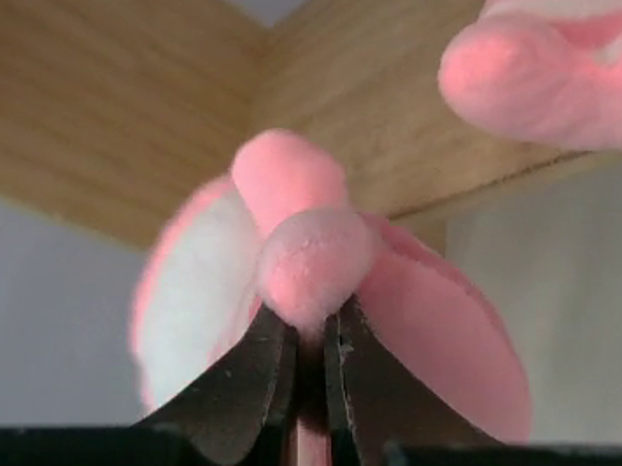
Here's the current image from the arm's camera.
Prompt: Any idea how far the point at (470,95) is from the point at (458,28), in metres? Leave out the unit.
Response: 0.152

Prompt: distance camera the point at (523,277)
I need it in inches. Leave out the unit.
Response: 20.4

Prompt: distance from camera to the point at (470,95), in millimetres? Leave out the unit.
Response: 200

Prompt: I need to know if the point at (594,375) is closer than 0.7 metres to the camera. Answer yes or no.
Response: yes

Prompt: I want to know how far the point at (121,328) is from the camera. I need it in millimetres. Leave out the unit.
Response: 593

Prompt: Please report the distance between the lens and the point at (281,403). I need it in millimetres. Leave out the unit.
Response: 86

